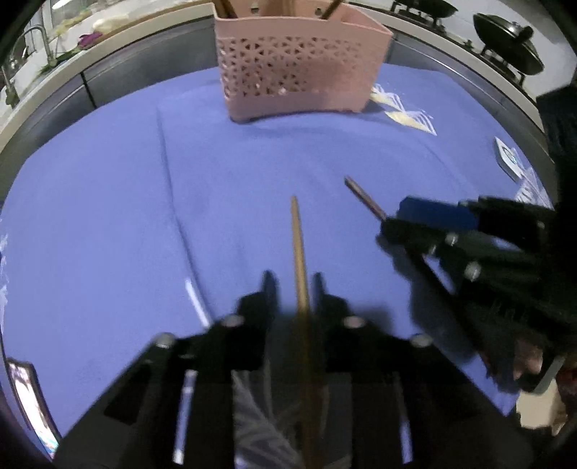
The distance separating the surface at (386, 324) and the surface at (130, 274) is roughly 167 millimetres.
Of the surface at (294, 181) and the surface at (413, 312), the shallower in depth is the surface at (413, 312).
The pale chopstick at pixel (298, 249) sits 135 millimetres from the camera.
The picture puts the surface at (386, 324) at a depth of 120 millimetres.
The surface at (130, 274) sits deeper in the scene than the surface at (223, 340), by 46 millimetres.
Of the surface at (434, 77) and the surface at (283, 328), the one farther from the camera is the surface at (434, 77).
